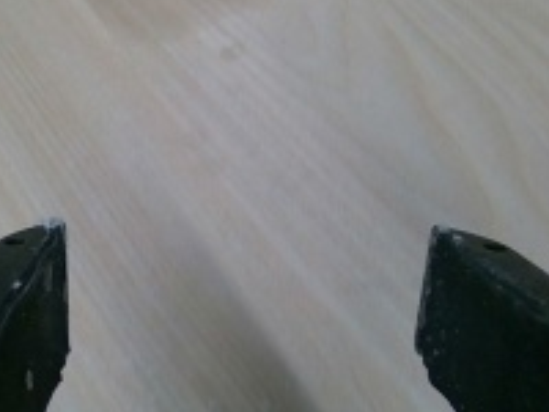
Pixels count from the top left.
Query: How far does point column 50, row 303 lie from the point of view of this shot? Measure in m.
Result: 0.086 meters
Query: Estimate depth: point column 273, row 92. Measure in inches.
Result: 7.2 inches
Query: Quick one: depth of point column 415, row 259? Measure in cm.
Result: 16.8 centimeters
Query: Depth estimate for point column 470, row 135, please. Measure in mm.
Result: 182 millimeters
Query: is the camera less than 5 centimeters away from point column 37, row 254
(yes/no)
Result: No
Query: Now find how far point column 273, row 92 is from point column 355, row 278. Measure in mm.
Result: 60 millimeters
